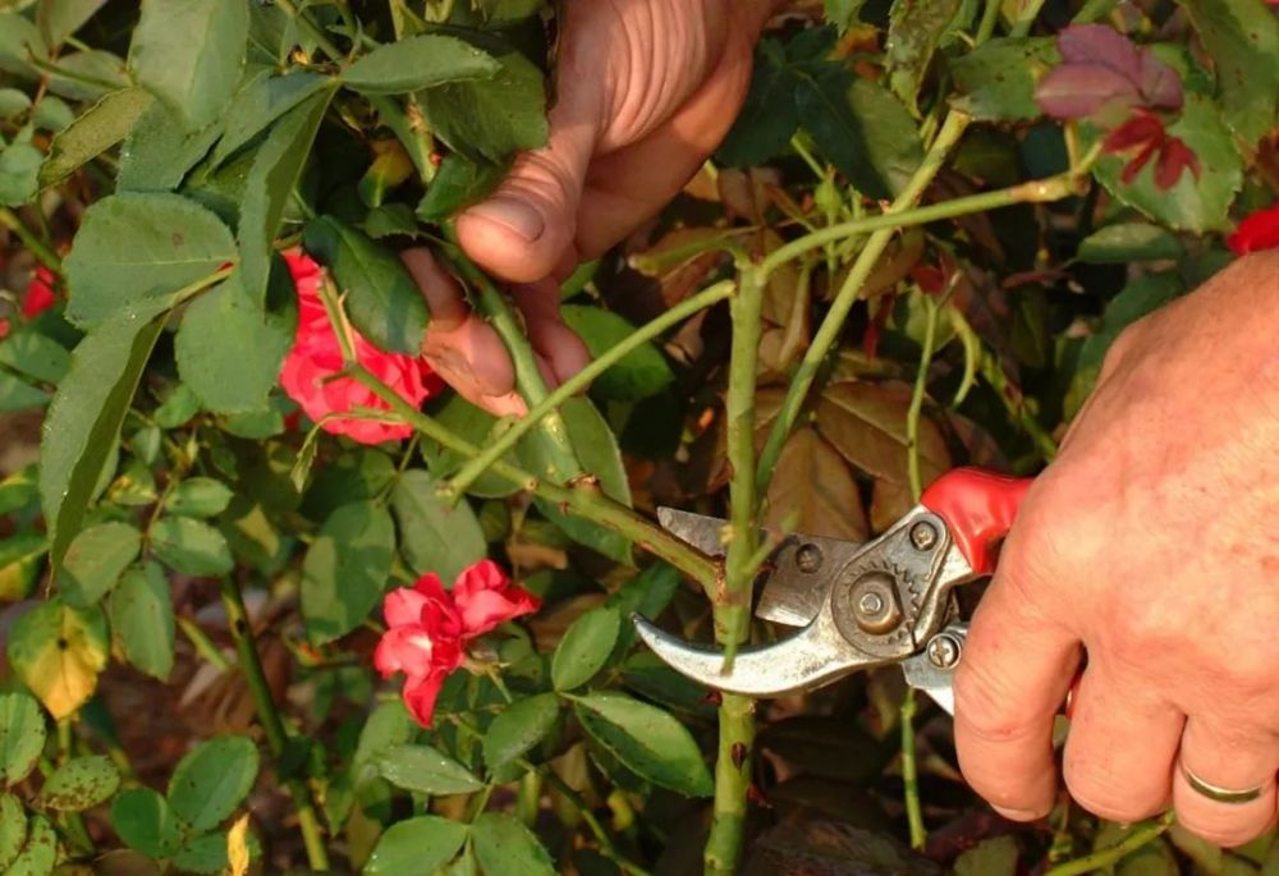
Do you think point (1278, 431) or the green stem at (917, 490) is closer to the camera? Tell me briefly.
I'd say point (1278, 431).

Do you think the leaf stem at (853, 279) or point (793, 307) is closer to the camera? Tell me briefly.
I'd say the leaf stem at (853, 279).

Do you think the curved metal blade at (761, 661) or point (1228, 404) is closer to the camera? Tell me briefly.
I'd say point (1228, 404).

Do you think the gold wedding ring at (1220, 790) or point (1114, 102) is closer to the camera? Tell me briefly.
I'd say point (1114, 102).

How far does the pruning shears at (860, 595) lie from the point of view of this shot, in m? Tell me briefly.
I'd say 0.644m.

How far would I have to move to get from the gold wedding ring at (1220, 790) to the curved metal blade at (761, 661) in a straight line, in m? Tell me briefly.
Close to 0.112m.

